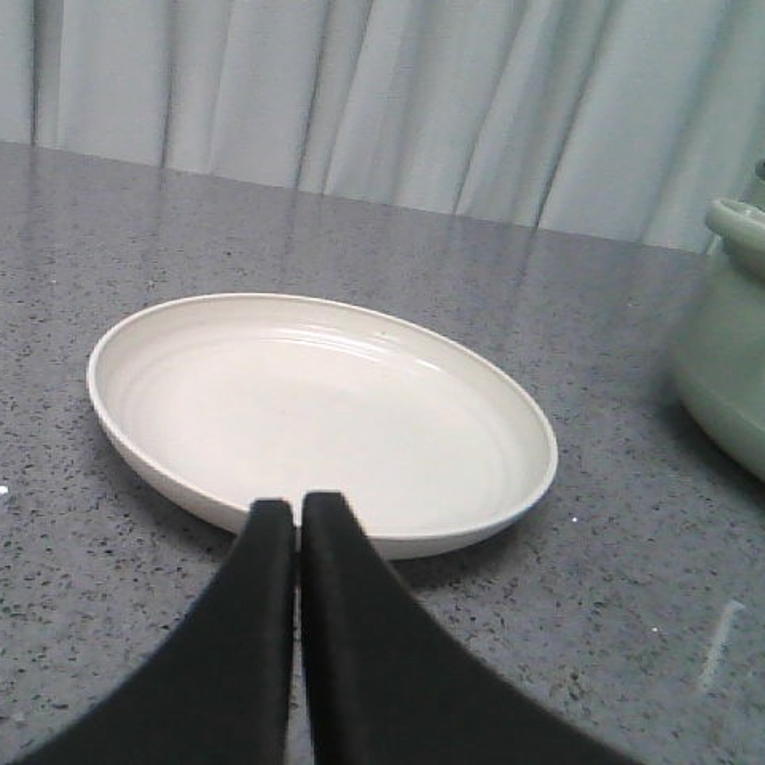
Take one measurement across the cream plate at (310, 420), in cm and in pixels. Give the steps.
True span: about 18.5 cm
Opposite edges: (86, 381), (557, 464)
Span in pixels = sqrt((557 - 86)^2 + (464 - 381)^2) = 478 px
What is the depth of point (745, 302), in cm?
35.9
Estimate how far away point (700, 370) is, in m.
0.386
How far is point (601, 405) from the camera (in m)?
0.433
